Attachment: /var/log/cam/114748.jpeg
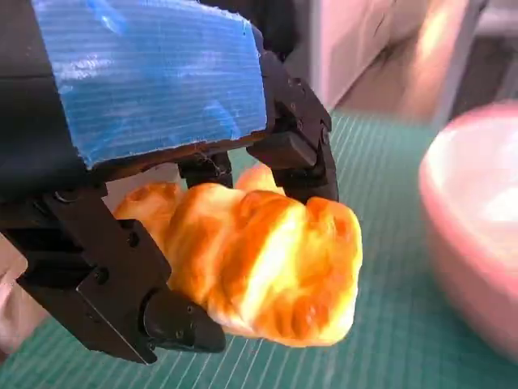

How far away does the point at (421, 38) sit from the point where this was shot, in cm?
238.9
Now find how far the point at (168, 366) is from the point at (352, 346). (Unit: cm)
12.3
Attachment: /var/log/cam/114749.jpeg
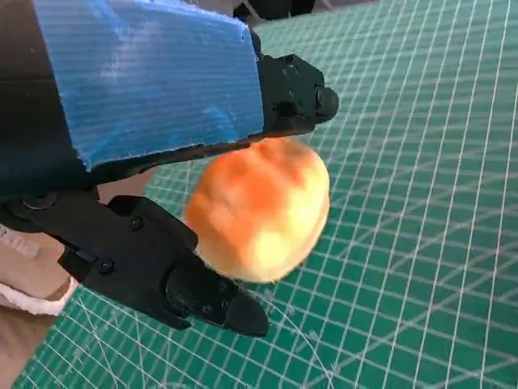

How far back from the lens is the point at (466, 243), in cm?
13.5
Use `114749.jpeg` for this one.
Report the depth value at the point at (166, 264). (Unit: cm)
8.9
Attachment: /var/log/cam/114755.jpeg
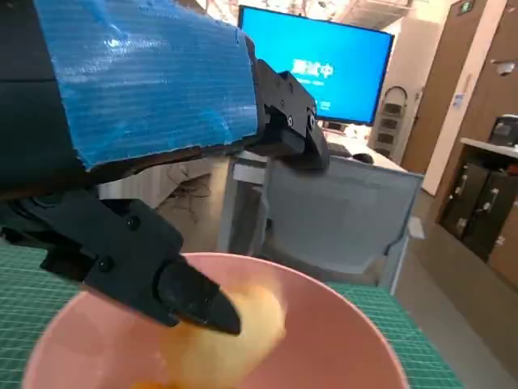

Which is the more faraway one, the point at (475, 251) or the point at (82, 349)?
point at (475, 251)
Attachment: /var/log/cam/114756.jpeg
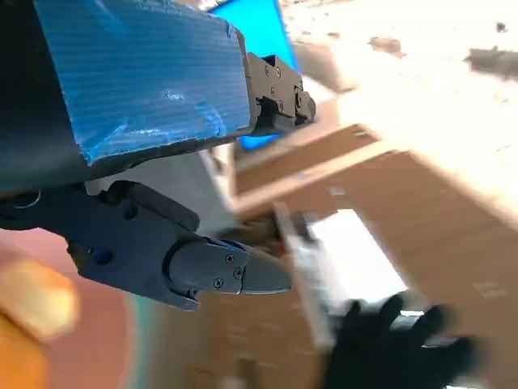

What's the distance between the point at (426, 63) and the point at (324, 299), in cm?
275.0
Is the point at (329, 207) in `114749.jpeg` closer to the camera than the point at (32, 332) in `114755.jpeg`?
yes
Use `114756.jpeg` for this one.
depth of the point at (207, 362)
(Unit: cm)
225.5
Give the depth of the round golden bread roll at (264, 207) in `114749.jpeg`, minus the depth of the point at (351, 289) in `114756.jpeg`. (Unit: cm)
-230.0
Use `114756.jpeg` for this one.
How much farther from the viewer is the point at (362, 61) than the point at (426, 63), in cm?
124.4
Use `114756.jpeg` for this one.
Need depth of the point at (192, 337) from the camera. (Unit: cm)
232.2
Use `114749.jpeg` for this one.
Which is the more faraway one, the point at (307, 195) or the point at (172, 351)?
point at (172, 351)
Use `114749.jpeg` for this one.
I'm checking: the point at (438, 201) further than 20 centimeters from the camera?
no
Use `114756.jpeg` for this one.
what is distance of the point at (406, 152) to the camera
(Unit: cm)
371.2
